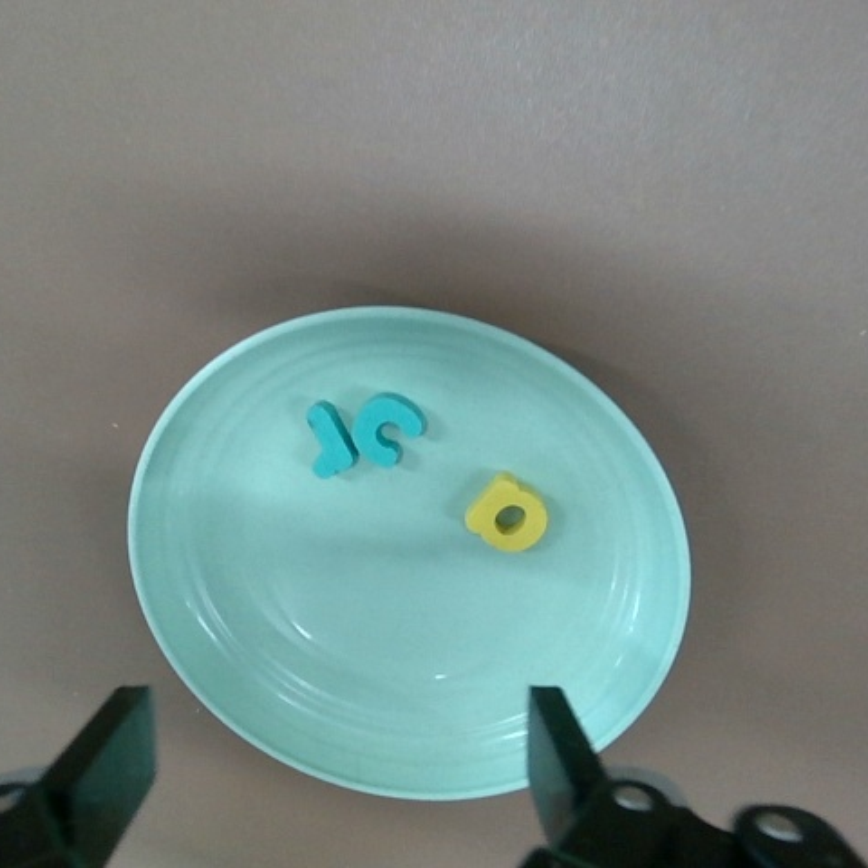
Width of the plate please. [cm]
About 19.4 cm, judging by the image.
